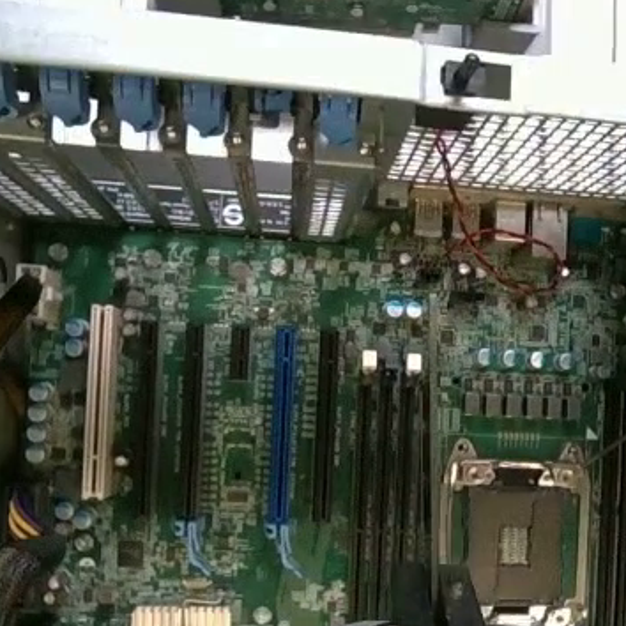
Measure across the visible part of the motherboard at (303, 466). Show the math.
True span ≈ 27.4 cm
Edges: (23, 474), (593, 459)
Span in pixels = √((593 - 23)² + (474 - 459)²) = 570 px
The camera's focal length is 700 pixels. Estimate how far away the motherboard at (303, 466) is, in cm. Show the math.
Depth = focal length × true span / span in pixels = 700 × 27.4 / 570 = 33.6 cm
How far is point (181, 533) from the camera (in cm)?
31.5
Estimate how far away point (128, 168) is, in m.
0.242
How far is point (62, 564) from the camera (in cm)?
32.0
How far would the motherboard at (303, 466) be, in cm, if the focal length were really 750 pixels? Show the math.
Depth = focal length × true span / span in pixels = 750 × 27.4 / 570 = 36.1 cm
